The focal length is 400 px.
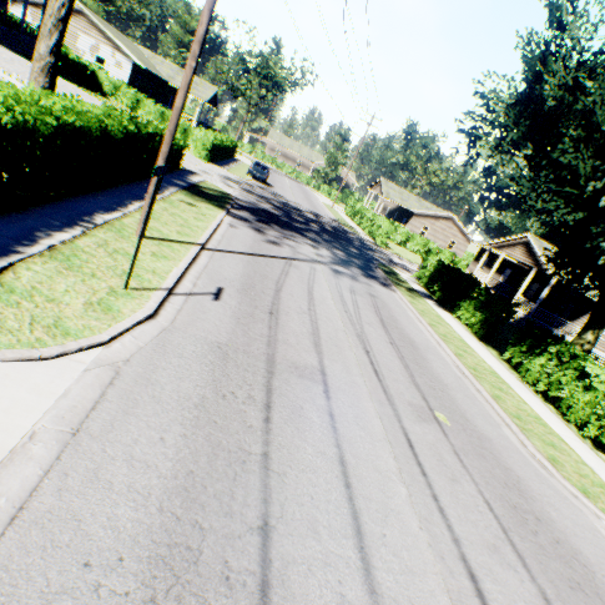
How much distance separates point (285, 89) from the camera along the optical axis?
191 feet

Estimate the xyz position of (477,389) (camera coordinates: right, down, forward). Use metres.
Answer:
(5.24, 2.62, 11.32)

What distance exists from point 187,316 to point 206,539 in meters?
4.76

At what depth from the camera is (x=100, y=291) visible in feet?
23.3

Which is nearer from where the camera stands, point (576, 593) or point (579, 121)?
point (576, 593)

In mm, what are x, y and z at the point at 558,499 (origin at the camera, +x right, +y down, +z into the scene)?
(5059, 3899, 7175)

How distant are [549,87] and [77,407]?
54.2ft

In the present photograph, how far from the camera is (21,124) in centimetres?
831

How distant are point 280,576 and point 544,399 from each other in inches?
531

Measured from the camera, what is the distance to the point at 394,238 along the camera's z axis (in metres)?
48.3

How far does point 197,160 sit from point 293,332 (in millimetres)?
26952

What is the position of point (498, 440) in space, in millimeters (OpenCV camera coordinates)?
(4534, 3206, 8613)

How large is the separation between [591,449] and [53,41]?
65.3ft

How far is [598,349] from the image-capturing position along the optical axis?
30.6 meters

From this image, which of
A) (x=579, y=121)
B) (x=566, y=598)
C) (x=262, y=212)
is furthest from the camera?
(x=262, y=212)

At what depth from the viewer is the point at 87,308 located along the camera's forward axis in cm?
645

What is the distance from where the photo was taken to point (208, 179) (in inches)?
1013

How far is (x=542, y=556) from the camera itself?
17.7ft

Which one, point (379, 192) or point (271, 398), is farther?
point (379, 192)

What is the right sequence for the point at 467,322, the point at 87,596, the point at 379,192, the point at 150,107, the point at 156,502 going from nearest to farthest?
the point at 87,596 → the point at 156,502 → the point at 467,322 → the point at 150,107 → the point at 379,192

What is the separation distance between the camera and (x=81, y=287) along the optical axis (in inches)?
274

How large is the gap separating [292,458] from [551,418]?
10.3 metres

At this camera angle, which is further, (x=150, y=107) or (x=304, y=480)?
(x=150, y=107)
